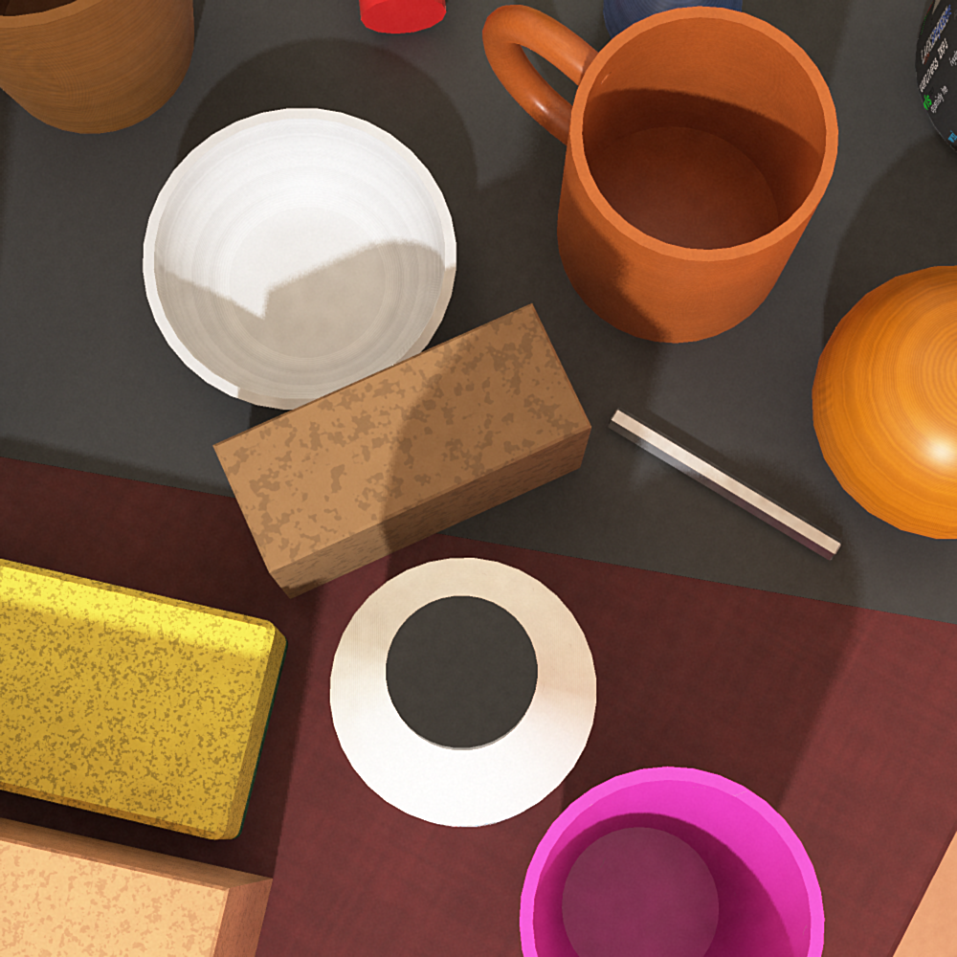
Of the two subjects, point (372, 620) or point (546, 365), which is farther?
point (546, 365)

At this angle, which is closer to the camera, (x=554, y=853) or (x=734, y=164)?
(x=554, y=853)

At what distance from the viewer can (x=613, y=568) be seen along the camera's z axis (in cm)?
54.8

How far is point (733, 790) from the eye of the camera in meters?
0.448

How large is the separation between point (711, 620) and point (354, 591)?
10.1cm

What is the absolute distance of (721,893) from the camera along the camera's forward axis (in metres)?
0.524

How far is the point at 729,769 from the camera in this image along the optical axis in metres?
0.538

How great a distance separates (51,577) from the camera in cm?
50.8

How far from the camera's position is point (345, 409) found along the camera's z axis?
497 mm

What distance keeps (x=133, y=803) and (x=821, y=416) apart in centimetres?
20.7

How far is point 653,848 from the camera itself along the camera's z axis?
53.0 cm

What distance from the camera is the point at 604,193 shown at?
0.564 metres

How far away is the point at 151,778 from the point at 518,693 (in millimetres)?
154

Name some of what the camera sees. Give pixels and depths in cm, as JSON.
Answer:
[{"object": "bowl", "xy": [298, 255], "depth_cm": 56.0}, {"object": "mug", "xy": [676, 160], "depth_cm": 56.6}]

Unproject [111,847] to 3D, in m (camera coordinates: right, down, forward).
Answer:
(-0.096, 0.096, 0.505)

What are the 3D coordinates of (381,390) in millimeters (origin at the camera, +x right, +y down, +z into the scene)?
(-25, -23, 498)

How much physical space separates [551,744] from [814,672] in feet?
0.497

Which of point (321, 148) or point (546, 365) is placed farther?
point (321, 148)
